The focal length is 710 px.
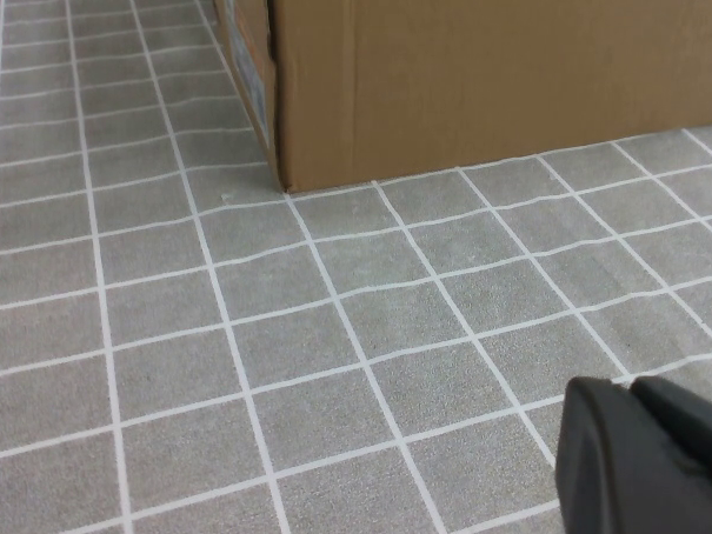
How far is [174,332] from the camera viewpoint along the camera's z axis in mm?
301

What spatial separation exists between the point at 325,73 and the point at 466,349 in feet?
0.48

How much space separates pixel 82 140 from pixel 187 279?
0.465ft

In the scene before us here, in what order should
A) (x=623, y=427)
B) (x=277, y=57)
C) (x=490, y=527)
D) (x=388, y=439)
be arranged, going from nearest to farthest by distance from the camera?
(x=623, y=427)
(x=490, y=527)
(x=388, y=439)
(x=277, y=57)

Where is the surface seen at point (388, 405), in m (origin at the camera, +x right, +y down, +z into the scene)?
(0.013, 0.054, 0.275)

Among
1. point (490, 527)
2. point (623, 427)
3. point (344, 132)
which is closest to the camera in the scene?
point (623, 427)

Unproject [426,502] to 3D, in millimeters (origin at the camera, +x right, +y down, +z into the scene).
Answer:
(24, 81, 244)

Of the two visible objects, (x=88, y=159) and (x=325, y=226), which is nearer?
(x=325, y=226)

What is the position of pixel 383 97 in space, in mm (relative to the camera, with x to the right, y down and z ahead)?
(13, -84, 357)

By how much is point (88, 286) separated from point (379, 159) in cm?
16.0

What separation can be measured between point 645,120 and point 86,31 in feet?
1.28

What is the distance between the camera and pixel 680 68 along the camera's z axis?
1.332 feet

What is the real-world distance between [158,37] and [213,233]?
0.781 ft

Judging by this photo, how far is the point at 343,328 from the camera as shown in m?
0.30

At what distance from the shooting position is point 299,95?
34.2cm

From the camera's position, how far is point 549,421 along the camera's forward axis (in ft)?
0.89

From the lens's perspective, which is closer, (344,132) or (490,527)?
(490,527)

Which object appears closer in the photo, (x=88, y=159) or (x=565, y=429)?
(x=565, y=429)

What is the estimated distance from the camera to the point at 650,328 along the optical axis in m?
0.31

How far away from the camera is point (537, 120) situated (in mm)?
399

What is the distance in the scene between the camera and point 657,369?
0.29 meters

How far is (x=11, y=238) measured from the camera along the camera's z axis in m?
0.35
